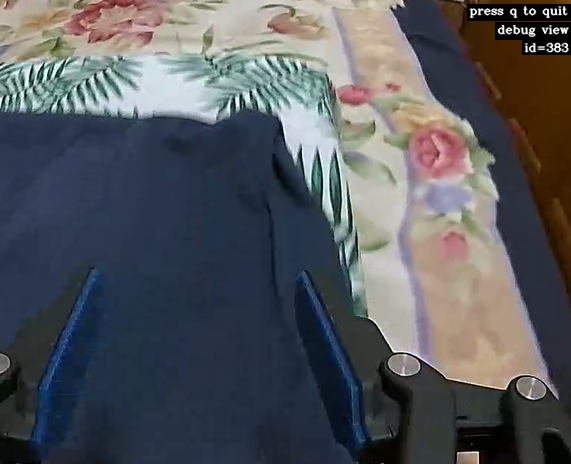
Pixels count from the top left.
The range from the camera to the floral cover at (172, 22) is 94 cm.
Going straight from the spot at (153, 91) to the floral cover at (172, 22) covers 75 cm.
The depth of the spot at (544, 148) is 127 cm.
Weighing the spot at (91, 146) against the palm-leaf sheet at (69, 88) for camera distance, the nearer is the spot at (91, 146).
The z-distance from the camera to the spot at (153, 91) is 32 cm.
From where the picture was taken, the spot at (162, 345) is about 19 cm away.
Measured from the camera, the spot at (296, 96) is 32 cm away.
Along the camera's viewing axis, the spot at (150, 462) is 16 cm out.
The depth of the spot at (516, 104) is 142 cm.
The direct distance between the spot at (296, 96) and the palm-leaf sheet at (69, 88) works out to 18 cm.
